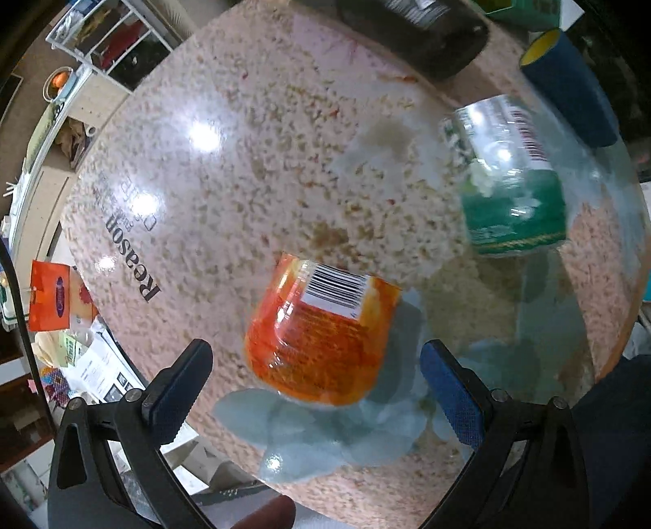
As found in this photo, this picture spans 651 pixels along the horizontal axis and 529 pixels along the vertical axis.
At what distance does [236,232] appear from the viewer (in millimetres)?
151

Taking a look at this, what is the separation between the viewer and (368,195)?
143mm

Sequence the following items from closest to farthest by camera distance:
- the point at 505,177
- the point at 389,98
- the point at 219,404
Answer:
the point at 505,177 < the point at 389,98 < the point at 219,404

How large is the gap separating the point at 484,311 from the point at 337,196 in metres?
0.12

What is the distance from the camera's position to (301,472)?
0.16 m

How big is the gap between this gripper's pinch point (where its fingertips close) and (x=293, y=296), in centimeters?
4.6

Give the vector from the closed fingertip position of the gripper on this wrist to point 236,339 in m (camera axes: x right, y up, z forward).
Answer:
(-0.056, -0.011, 0.026)

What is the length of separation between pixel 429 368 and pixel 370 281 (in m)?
0.05

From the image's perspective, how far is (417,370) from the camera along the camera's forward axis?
150 mm

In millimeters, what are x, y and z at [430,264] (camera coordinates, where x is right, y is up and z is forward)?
(68, 4, 144)

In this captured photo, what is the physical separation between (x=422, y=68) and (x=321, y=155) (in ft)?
0.37

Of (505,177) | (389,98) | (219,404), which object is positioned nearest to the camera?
(505,177)

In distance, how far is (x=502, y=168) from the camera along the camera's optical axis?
84 mm

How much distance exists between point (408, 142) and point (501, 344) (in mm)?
158

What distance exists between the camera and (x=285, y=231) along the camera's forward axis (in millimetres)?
149

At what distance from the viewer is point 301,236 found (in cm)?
14.8

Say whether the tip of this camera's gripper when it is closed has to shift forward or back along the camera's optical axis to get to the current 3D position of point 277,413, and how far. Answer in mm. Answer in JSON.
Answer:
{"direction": "forward", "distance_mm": 29}

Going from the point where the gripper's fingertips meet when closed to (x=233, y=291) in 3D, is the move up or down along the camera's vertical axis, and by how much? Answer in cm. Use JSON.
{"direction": "up", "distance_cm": 2.1}

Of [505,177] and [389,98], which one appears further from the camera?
[389,98]

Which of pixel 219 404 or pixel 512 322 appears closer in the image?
pixel 512 322

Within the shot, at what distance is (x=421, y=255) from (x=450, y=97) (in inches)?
4.83

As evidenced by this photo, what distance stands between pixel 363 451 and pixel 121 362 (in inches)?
24.71

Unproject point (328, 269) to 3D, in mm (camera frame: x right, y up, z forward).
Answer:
(3, 1, 95)

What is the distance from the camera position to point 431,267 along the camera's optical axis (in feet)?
0.47

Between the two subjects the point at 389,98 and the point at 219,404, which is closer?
the point at 389,98

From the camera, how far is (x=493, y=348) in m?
0.14

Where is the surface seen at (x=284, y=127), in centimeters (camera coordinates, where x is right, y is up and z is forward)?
(-2.4, 9.3, 14.3)
